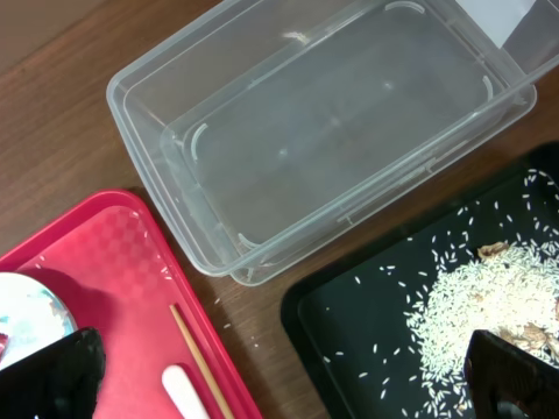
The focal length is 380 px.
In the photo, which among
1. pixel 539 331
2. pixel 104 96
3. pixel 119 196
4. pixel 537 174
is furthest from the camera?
pixel 104 96

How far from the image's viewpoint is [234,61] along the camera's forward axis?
1.157ft

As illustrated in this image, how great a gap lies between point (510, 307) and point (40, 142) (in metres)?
0.497

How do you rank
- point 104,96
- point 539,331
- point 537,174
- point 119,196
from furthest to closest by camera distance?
point 104,96, point 119,196, point 537,174, point 539,331

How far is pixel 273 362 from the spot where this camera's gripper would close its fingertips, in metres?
0.254

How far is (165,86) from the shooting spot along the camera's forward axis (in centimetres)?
32.9

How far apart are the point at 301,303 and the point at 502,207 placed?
0.192 metres

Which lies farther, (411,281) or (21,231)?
(21,231)

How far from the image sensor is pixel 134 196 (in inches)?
14.73

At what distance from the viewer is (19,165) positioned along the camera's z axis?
42.2cm

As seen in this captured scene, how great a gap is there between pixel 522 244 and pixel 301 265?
7.38 inches

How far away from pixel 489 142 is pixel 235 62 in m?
0.244

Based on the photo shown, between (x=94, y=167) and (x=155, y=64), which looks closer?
(x=155, y=64)

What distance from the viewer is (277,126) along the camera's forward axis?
373 millimetres

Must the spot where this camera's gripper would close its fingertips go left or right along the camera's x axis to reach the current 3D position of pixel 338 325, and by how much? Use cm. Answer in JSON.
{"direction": "right", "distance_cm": 5.0}

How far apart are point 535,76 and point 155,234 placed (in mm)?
331

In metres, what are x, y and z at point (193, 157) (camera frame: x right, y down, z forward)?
(-0.086, -0.052, 0.382)

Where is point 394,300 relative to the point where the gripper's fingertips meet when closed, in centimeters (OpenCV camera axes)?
(9.7, 4.3, 22.6)

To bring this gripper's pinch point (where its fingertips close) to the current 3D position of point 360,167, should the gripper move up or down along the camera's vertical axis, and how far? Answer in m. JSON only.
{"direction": "up", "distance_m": 0.074}

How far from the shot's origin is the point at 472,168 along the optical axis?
1.096ft

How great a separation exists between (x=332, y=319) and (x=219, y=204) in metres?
0.150

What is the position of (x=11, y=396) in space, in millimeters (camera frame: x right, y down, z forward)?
(-46, 32, 64)

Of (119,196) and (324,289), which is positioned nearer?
(324,289)

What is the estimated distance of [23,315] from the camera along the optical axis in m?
0.350

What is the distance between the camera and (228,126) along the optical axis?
1.254 ft

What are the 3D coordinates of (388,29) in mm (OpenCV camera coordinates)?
(109, -180, 374)

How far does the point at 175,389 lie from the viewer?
331 mm
